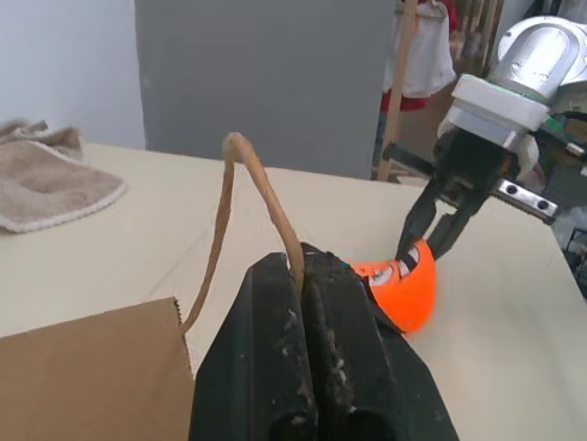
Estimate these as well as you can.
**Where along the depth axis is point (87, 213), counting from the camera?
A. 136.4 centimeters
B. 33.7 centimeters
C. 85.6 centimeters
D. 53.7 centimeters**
D

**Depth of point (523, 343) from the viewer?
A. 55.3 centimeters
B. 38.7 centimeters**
B

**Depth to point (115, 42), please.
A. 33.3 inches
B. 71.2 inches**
A

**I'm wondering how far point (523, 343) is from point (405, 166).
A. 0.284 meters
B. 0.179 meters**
B

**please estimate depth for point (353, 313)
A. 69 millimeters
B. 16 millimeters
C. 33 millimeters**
A

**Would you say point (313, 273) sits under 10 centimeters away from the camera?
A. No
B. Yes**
B

